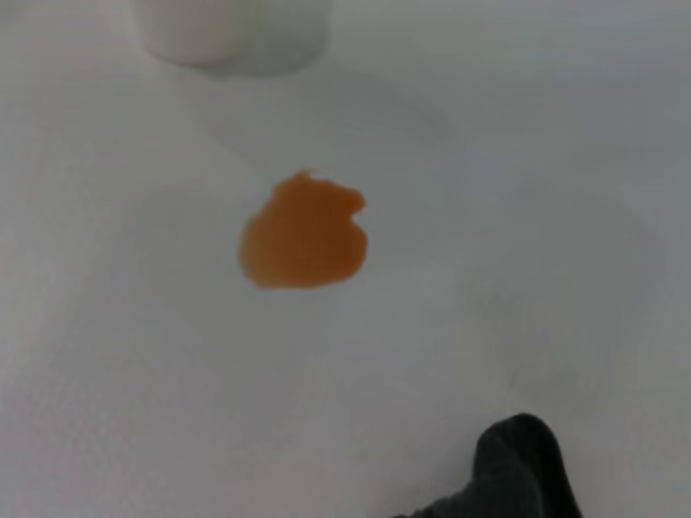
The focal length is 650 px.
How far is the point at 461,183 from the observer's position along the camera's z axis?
270 millimetres

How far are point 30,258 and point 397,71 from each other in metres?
0.172

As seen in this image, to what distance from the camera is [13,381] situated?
19.5cm

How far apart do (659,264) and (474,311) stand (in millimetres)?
87

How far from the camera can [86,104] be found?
10.05 inches

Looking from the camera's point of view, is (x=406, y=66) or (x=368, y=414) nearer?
(x=368, y=414)

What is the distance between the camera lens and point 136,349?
20.7cm

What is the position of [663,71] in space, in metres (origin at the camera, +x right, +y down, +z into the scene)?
(0.156, -0.095, 0.333)

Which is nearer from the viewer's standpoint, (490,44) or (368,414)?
(368,414)

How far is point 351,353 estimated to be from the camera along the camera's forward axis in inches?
8.59

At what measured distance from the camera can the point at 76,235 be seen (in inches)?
8.90

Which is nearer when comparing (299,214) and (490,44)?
(299,214)

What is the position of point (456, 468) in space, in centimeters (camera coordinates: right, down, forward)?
(3.2, 6.5, 20.4)

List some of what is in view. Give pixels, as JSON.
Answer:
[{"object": "rag", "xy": [524, 469]}]

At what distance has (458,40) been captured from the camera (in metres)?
0.316

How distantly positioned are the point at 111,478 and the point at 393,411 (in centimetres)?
8.6

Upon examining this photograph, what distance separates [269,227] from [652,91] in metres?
0.209

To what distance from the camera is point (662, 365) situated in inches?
9.44
